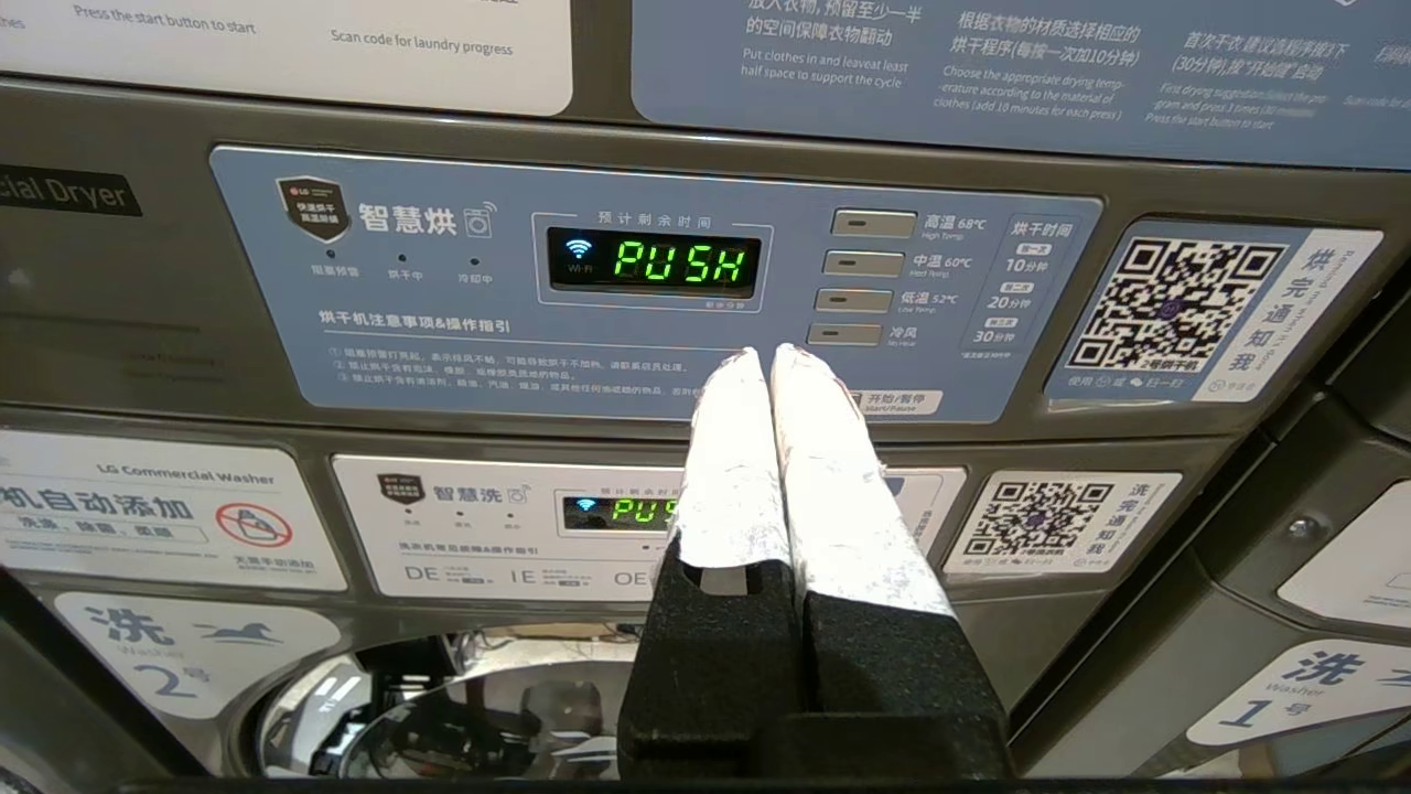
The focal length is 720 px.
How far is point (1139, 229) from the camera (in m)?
0.250
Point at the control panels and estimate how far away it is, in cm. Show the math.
Position in the image: (649, 287)
Endpoints: (255, 275), (1044, 322)
Size in the image = √((1044 - 255)² + (322 - 275)²) = 790 px
Actual size ≈ 28.2 cm
Distance = focal length · actual size / size in the image = 720 · 28.2 / 790 = 25.7 cm
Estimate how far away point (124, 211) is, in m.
0.219
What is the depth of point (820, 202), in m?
0.228
